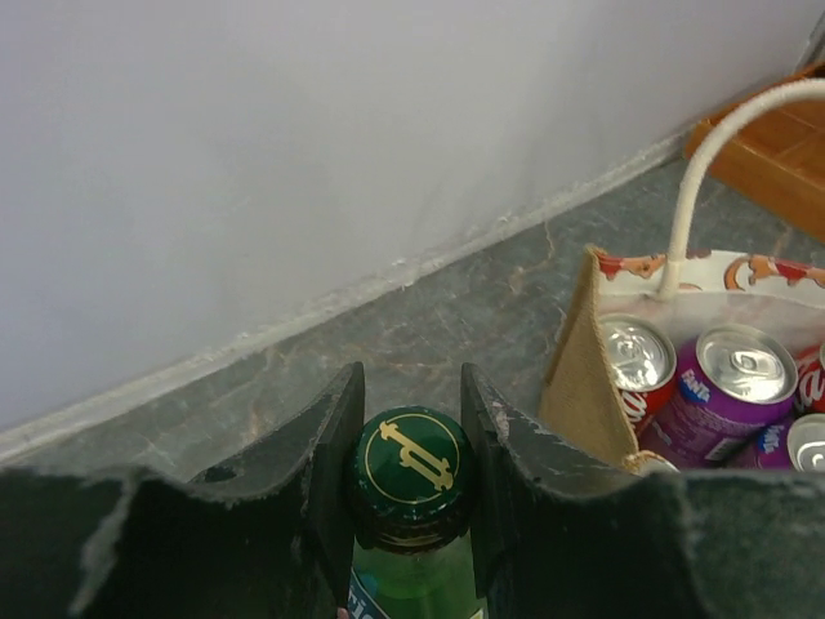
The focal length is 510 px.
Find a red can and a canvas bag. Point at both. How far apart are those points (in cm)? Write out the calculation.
Red can: at (640, 351), depth ≈ 29.2 cm
Canvas bag: at (686, 290), depth ≈ 30.5 cm
Difference across the image ≈ 5.0 cm
Depth difference = 30.5 - 29.2 = 1.3 cm
Straight-line distance = sqrt(difference across the image^2 + depth difference^2) = sqrt(5.0^2 + 1.3^2) = 5.2 cm
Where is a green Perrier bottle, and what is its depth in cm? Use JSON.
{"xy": [410, 471], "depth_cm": 9.9}
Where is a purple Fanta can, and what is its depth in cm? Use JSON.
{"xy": [735, 370], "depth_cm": 28.1}
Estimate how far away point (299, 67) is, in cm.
30.5
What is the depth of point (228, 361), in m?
0.436
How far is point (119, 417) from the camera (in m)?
0.409
